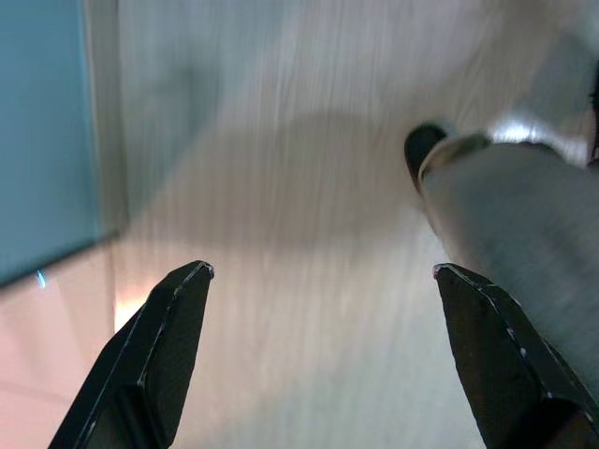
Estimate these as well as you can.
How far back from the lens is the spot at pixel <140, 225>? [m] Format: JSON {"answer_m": 0.674}
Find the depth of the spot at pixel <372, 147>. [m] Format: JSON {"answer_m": 0.566}
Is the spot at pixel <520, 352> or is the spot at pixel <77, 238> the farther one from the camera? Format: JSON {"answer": "spot at pixel <77, 238>"}
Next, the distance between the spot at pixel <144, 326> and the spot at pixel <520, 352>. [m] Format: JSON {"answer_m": 0.072}
